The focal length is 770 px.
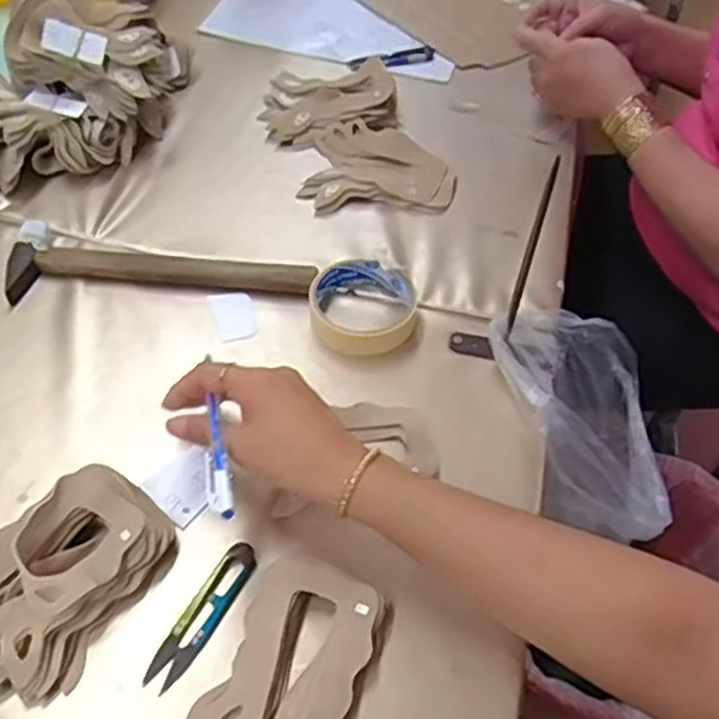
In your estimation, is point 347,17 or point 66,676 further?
point 347,17

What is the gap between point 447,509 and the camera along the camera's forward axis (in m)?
0.431

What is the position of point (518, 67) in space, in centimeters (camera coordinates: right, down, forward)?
(17.0, -31.2, 83.1)

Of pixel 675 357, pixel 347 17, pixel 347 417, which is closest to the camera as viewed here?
pixel 347 417

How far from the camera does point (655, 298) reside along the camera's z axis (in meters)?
0.815

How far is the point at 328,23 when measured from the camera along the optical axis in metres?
0.930

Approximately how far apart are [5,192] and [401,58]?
46.3 centimetres

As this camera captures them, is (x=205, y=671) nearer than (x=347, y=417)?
Yes

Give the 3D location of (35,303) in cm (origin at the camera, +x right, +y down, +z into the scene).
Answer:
(-26.0, -4.5, 60.9)

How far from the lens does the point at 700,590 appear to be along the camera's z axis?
377mm

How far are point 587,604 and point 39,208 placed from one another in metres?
0.571

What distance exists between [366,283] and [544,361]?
161 mm

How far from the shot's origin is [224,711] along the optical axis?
1.344 ft

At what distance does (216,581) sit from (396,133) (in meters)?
0.478

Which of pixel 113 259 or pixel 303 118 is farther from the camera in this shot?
pixel 303 118

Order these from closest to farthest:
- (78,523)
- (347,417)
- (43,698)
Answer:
1. (43,698)
2. (78,523)
3. (347,417)

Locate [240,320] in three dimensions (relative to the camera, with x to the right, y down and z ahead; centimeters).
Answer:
(-9.5, -3.1, 60.9)

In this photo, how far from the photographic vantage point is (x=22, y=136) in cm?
67.4

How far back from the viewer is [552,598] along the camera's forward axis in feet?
1.309

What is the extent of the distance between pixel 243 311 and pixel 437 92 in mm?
383

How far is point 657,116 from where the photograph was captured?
713 mm

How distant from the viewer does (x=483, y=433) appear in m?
0.564

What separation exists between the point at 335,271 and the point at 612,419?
288 millimetres
